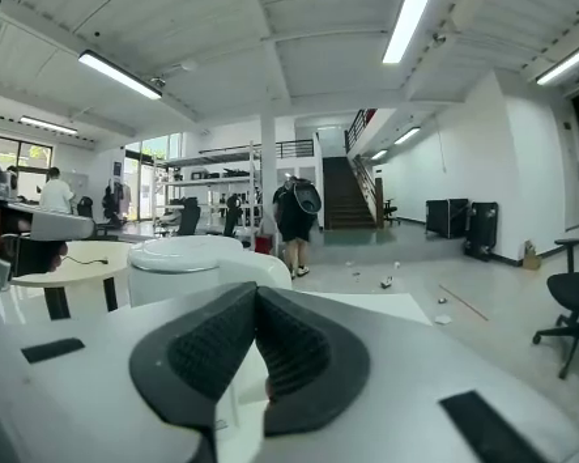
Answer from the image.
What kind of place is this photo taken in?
It is a large, white-walled indoor workspace with a high ceiling.
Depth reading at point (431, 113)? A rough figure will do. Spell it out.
three hundred twenty-two centimetres
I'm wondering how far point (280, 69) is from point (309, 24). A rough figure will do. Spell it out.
sixty-four centimetres
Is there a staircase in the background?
Yes, a staircase with dark railings leads up at the back of the room.
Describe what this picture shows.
A gripper with dark, ridged fingers is in front of a white toilet, with people, shelves, office chairs and scattered bits on the floor in the room beyond.
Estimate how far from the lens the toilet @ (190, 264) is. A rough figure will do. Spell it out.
sixteen centimetres
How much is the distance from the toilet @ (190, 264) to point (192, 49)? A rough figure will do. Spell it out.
two hundred forty-nine centimetres
